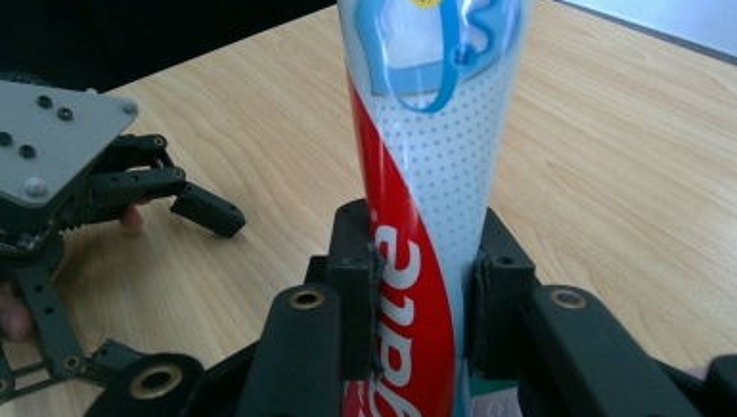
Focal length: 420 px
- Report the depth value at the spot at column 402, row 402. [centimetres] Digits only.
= 8.5
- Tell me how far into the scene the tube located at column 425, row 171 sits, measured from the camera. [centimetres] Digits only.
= 7.6
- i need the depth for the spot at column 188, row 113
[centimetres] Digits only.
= 35.8
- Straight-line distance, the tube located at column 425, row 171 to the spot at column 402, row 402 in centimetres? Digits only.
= 4.8
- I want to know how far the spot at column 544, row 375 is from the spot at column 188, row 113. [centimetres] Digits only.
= 36.1
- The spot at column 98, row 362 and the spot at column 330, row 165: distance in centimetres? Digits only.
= 18.2
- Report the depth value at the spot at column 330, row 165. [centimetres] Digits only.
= 30.2
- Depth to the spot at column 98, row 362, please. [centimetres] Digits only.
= 17.3
